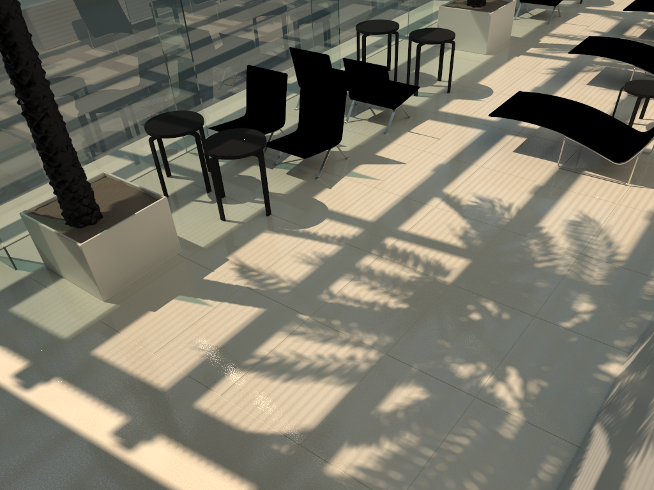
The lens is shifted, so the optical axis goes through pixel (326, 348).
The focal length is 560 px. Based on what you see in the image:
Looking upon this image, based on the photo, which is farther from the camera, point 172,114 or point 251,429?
point 172,114

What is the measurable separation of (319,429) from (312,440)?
0.11 m

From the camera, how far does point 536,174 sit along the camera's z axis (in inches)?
263

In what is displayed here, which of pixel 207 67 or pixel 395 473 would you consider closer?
pixel 395 473

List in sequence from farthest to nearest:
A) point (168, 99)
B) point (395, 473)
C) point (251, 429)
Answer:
point (168, 99) > point (251, 429) > point (395, 473)

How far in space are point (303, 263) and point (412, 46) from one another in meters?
6.83

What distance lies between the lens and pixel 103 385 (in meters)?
4.57

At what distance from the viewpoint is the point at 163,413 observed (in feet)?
14.2

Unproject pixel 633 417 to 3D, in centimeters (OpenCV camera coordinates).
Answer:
(166, 37, 302)

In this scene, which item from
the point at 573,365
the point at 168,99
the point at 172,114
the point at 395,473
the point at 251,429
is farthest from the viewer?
the point at 168,99

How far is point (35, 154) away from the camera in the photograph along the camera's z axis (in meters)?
5.96

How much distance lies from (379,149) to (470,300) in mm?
3209

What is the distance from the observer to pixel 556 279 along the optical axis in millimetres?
5257

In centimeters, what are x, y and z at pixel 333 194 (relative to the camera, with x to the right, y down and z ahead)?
(7, -182, 658)

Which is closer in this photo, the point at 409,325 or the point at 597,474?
the point at 597,474

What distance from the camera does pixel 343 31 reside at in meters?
9.13

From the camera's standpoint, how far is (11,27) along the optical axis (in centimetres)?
404

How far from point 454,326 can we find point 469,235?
1461 millimetres

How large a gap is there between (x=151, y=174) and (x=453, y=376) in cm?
490

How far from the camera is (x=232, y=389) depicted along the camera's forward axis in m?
4.47

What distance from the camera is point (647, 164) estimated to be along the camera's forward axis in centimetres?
675

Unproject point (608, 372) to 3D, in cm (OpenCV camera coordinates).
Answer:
(223, 19, 440)

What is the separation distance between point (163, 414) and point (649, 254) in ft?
15.7
